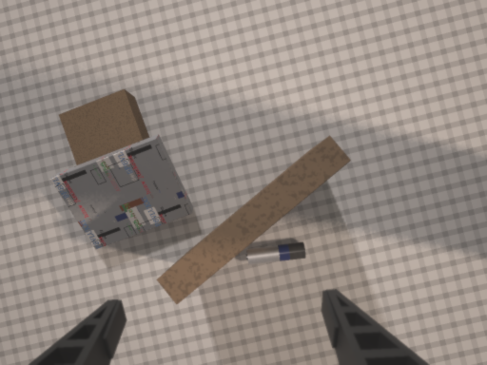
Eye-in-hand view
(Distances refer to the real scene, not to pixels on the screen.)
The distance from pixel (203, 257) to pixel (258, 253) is 85 millimetres.
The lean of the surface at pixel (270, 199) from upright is 90 degrees.
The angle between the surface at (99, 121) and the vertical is 90 degrees.
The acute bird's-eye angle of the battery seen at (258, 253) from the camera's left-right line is 7 degrees.
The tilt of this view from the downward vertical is 3 degrees.
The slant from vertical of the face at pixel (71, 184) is 66 degrees.
